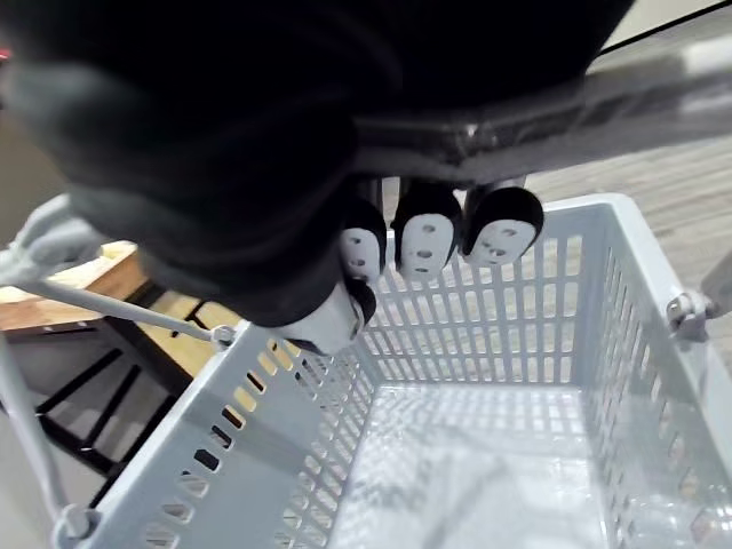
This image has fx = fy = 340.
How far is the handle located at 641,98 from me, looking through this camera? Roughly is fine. 5 cm.
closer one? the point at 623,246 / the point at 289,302 The point at 289,302.
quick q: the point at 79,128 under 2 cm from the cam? No.
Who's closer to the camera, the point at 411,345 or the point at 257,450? The point at 257,450.
